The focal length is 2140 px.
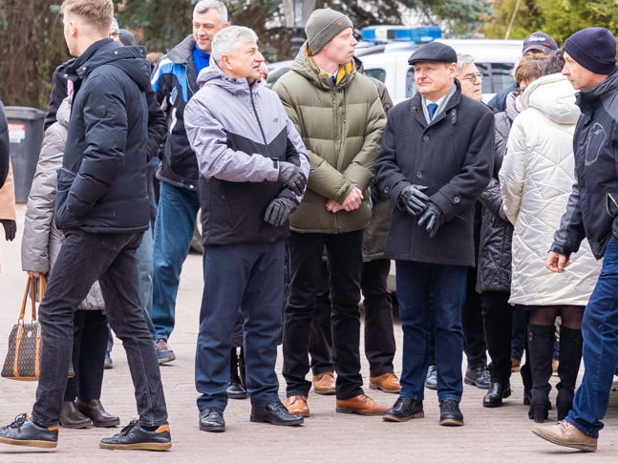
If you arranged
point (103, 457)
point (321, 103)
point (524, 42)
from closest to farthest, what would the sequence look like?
point (103, 457), point (321, 103), point (524, 42)

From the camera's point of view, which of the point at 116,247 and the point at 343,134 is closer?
the point at 116,247

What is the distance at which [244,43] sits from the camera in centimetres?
1078

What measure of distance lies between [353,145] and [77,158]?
8.15 ft

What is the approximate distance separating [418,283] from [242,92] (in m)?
1.44

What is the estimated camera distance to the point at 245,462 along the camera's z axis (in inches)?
382

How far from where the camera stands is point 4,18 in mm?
42246

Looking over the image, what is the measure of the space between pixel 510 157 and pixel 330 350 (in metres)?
2.14

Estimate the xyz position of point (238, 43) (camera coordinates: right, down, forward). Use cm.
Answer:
(-36, -95, 1076)

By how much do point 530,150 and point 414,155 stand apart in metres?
0.66

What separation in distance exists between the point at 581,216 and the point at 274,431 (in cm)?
193

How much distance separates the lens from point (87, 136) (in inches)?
373

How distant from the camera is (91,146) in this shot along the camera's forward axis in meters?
9.41

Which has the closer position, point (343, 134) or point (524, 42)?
point (343, 134)

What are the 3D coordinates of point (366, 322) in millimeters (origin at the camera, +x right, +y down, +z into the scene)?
(345, 546, 12885)

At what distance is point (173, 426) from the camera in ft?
36.5

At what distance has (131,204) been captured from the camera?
32.1ft

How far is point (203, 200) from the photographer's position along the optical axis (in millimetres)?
10879

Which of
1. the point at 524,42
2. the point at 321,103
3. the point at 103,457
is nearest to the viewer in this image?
the point at 103,457

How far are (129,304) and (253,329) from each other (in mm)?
1310

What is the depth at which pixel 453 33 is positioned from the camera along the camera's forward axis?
129ft

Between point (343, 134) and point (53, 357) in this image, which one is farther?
point (343, 134)

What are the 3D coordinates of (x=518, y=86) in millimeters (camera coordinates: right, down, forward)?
(1268, -880, 12967)
